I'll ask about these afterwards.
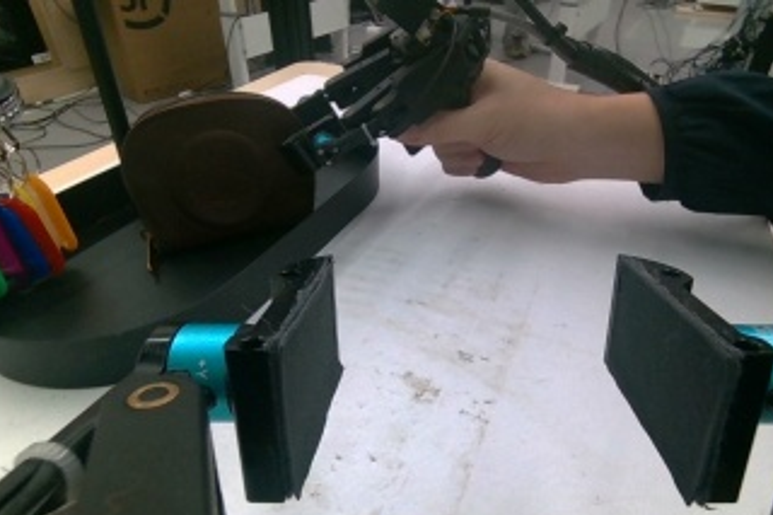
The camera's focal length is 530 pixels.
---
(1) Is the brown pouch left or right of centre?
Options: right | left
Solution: left
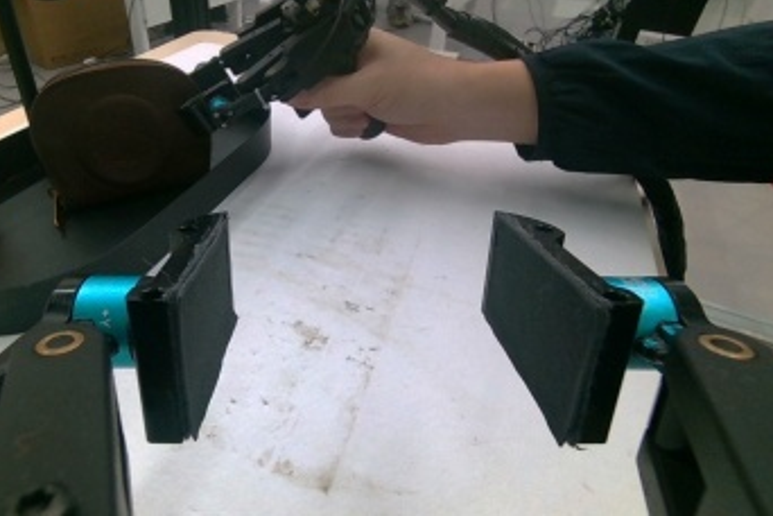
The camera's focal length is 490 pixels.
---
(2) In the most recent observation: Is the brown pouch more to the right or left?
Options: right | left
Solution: left
